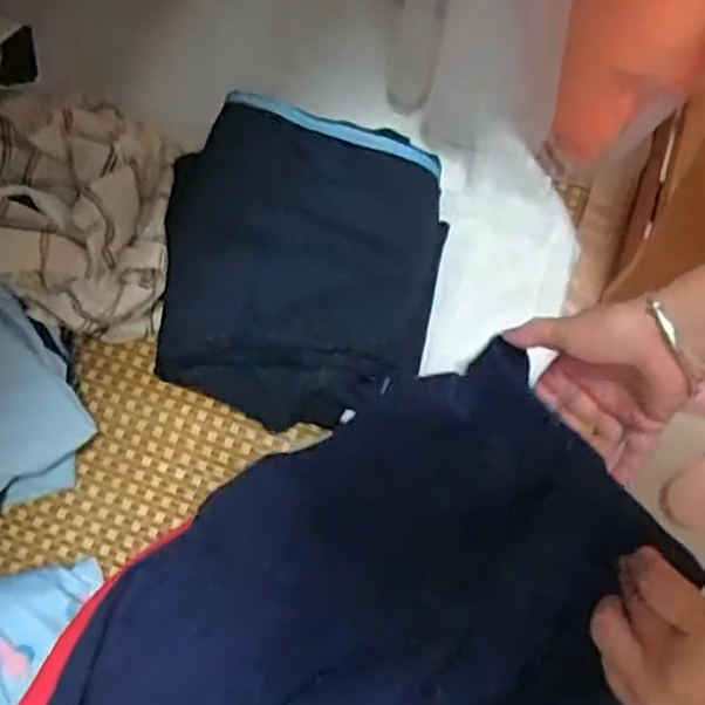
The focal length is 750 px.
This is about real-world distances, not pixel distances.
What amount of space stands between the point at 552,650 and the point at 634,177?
20.81 inches

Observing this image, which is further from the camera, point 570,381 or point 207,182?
point 207,182

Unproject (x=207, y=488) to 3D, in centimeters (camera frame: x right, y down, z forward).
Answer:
(-14.0, 13.2, 73.0)

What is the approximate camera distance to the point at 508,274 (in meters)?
0.81

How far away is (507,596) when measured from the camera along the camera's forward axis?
560mm

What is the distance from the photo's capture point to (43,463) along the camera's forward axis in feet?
2.29

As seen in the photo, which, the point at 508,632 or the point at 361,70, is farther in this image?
the point at 361,70

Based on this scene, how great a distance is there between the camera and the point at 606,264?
84.3 cm

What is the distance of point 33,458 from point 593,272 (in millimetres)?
606

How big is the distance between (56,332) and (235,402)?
18.9cm

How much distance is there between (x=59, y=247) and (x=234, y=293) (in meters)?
0.18

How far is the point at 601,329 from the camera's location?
1.484 feet

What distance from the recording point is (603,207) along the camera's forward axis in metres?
0.85

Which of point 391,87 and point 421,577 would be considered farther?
point 391,87

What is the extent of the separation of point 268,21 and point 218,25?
0.06 m

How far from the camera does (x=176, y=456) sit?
2.431ft

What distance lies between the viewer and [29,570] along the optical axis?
685 mm

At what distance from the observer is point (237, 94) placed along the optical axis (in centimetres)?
70.2

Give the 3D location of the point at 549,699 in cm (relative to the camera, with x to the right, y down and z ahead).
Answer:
(14.0, 24.6, 53.4)

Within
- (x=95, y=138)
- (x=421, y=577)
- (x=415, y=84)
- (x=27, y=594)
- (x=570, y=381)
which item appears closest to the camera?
(x=570, y=381)

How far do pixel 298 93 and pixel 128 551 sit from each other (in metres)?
0.55

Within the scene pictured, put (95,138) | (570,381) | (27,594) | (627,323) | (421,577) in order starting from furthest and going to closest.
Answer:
(95,138), (27,594), (421,577), (570,381), (627,323)

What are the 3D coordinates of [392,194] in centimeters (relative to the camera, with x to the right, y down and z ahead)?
(3.8, -14.9, 71.3)
